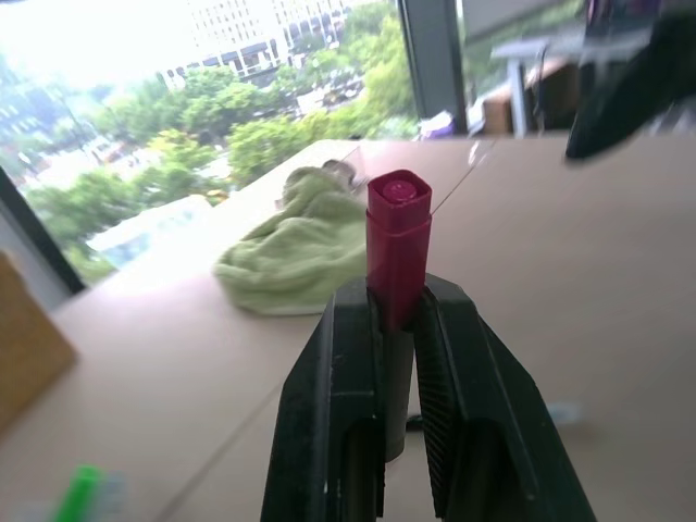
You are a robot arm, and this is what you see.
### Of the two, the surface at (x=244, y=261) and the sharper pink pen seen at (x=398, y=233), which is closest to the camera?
the sharper pink pen seen at (x=398, y=233)

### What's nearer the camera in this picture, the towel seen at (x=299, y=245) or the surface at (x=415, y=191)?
the surface at (x=415, y=191)

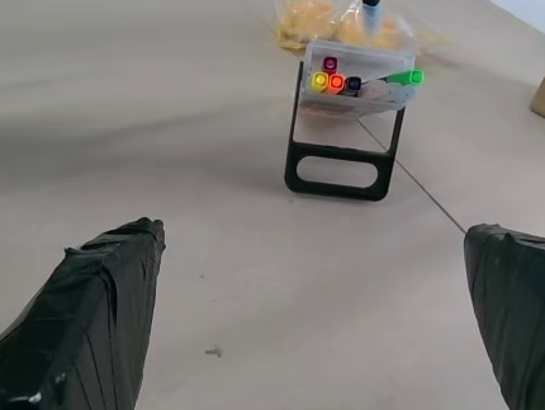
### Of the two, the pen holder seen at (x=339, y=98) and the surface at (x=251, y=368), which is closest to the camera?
the surface at (x=251, y=368)

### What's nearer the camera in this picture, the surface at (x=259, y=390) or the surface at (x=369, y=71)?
the surface at (x=259, y=390)

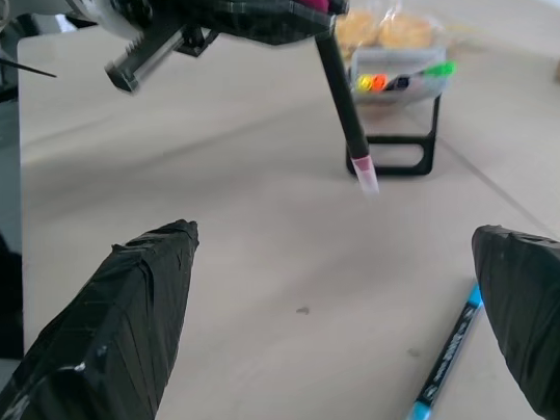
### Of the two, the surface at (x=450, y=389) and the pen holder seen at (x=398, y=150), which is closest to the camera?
the surface at (x=450, y=389)

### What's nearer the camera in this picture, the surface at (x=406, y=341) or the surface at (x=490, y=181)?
the surface at (x=406, y=341)

